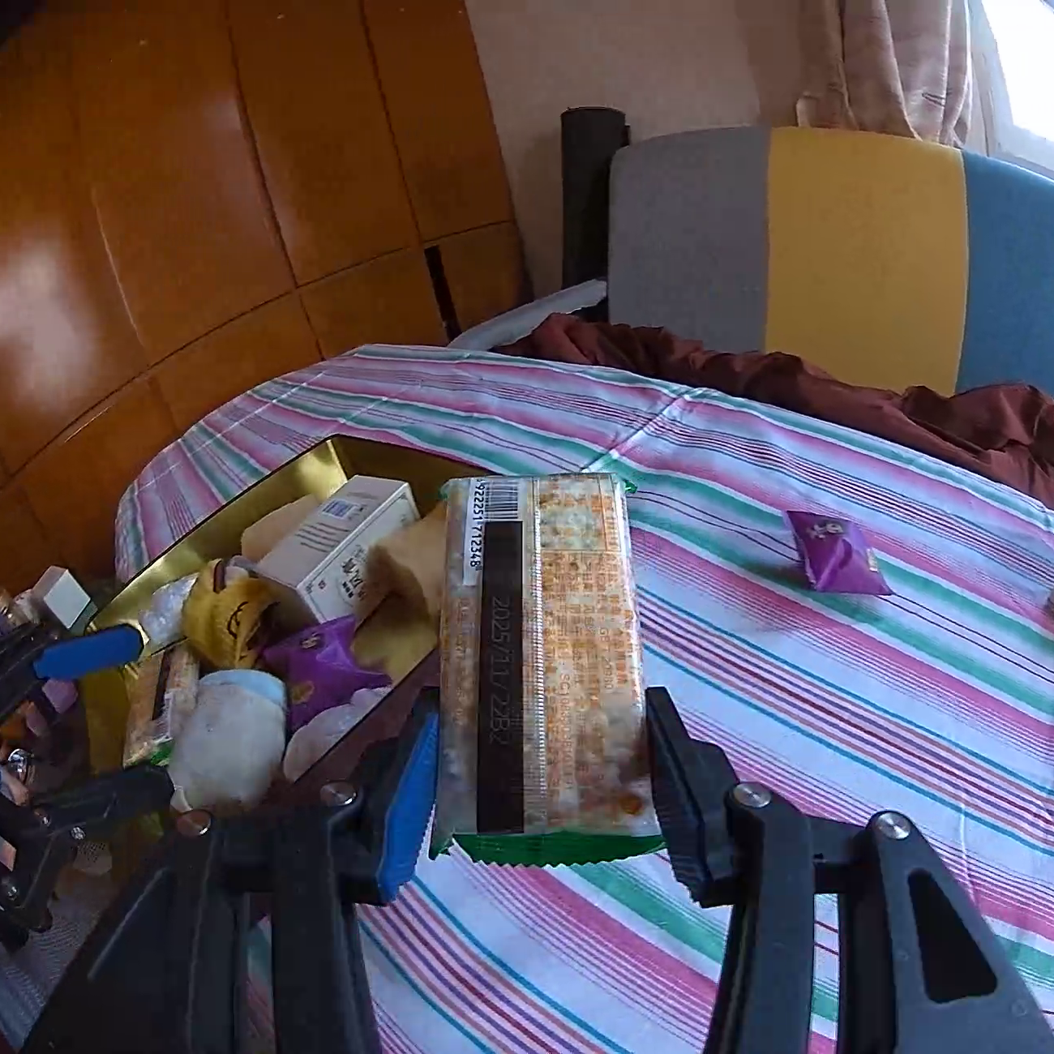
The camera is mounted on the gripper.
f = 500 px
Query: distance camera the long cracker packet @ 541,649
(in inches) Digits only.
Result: 4.5
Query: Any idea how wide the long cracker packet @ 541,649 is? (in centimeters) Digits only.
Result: 4.7
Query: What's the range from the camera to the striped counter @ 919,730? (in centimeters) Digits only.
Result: 17.1
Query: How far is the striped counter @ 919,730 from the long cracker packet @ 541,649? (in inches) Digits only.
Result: 7.6
